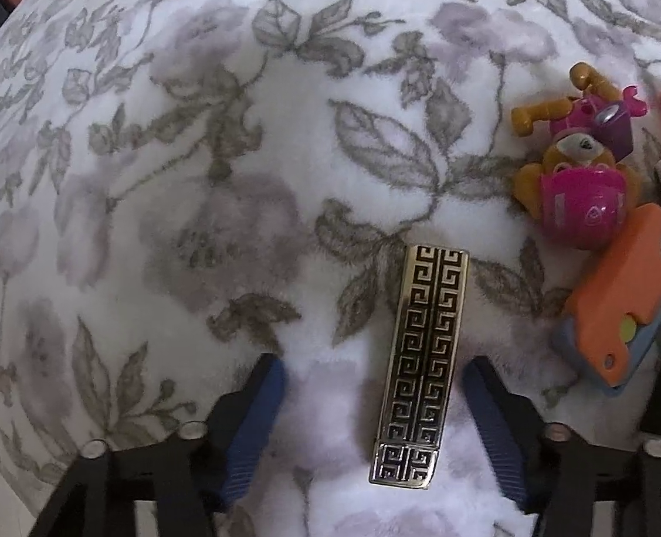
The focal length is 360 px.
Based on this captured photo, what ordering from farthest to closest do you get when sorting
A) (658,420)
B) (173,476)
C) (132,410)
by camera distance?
1. (132,410)
2. (658,420)
3. (173,476)

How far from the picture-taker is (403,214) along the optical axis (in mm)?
128

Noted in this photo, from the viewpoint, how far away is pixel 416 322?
0.375 ft

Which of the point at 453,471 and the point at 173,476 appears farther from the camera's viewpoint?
the point at 453,471

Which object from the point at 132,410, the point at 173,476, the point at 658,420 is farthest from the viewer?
the point at 132,410

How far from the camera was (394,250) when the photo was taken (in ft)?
0.415

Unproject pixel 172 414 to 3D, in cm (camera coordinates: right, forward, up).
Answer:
(-6.5, 12.8, -5.8)

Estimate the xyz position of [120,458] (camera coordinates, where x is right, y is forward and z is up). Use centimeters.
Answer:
(-5.3, 6.9, -4.6)

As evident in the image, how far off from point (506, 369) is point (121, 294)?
0.158 metres

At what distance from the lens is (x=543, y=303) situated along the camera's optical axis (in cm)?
11.6

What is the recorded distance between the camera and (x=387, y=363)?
0.389ft

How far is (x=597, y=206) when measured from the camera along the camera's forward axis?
8.8cm

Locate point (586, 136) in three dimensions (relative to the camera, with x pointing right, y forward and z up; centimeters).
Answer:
(8.5, 9.3, 4.5)

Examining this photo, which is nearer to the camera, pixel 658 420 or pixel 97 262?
pixel 658 420

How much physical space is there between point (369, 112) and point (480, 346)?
0.332 feet

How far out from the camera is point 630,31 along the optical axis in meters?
0.126

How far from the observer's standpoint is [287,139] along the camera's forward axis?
14.0 centimetres

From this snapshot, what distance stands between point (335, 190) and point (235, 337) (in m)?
0.066

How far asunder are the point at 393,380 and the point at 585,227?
0.081 meters

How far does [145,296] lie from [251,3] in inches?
6.43

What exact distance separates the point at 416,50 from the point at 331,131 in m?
0.059

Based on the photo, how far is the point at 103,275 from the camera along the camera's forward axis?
0.142 meters
